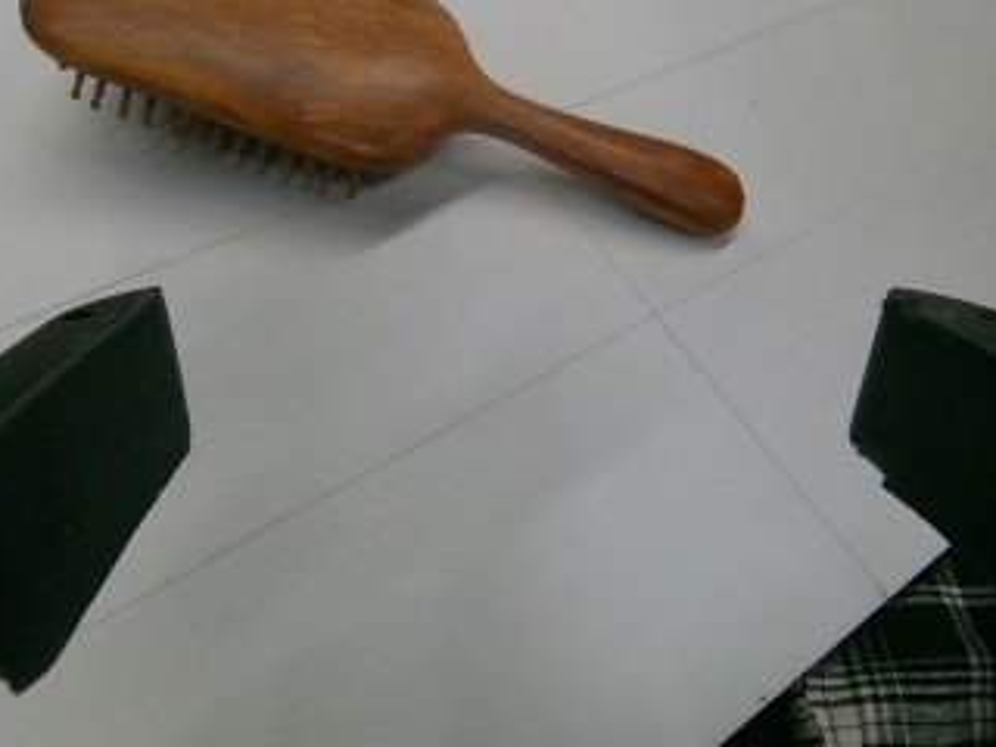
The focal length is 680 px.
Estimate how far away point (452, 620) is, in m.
0.176
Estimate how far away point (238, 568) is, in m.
0.176
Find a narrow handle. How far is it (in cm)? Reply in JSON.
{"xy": [658, 175], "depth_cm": 23.1}
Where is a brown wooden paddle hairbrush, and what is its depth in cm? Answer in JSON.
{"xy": [340, 82], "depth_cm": 20.5}
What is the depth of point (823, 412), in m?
0.218
